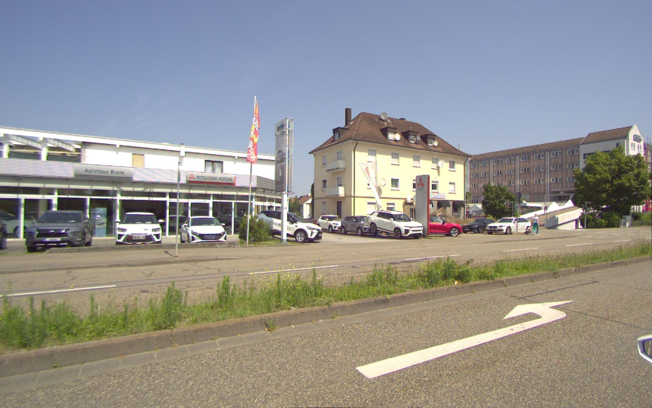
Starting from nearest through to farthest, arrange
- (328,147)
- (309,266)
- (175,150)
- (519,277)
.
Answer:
(519,277)
(309,266)
(175,150)
(328,147)

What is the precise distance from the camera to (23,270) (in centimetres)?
901

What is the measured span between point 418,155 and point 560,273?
3485 centimetres

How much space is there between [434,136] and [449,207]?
9588 millimetres

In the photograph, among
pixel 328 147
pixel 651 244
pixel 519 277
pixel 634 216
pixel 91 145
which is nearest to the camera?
pixel 519 277

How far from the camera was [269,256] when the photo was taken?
39.3 feet

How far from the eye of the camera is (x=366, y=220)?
2582 centimetres

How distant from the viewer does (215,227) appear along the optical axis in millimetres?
15949

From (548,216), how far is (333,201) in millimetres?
36785

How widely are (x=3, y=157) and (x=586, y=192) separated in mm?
61126

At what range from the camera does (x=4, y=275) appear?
325 inches

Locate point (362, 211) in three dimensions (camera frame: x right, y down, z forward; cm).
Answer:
(372, 55, 3700)

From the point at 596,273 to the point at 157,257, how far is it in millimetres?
12522

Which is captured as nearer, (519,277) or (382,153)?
(519,277)

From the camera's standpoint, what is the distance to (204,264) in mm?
10239

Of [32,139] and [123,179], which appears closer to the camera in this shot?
[123,179]

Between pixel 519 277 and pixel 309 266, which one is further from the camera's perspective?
pixel 309 266

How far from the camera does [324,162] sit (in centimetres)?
4150

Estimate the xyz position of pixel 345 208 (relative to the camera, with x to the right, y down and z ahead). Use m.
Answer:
(1.83, 0.25, 37.02)

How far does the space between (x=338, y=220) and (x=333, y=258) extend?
19789 mm

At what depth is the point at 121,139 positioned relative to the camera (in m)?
25.3

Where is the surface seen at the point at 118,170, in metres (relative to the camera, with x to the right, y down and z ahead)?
(-13.10, -2.15, 20.85)

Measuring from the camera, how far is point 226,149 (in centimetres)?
2921
